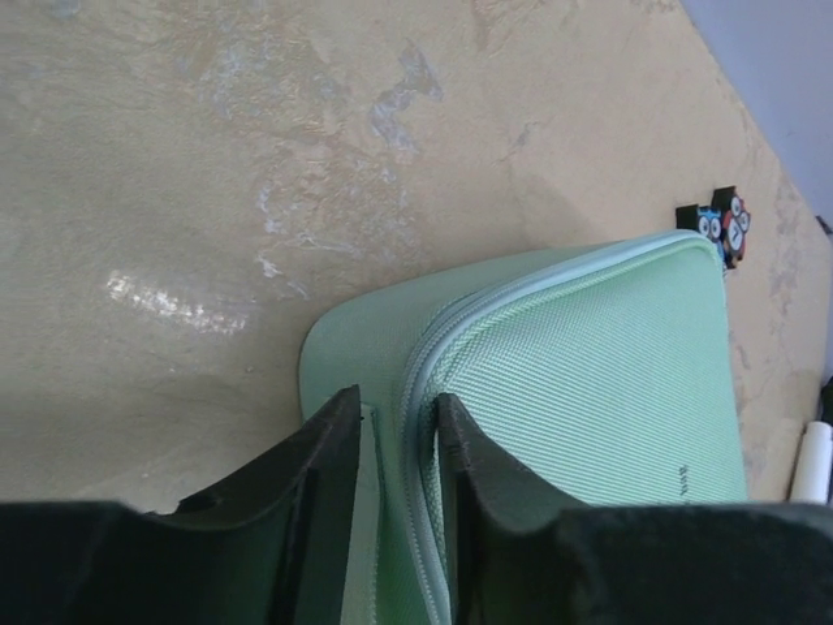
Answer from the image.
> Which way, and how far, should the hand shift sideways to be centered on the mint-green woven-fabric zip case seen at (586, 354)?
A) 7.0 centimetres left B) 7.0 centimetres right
B)
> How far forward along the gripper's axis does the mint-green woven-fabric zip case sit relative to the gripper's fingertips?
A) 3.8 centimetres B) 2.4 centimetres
A)
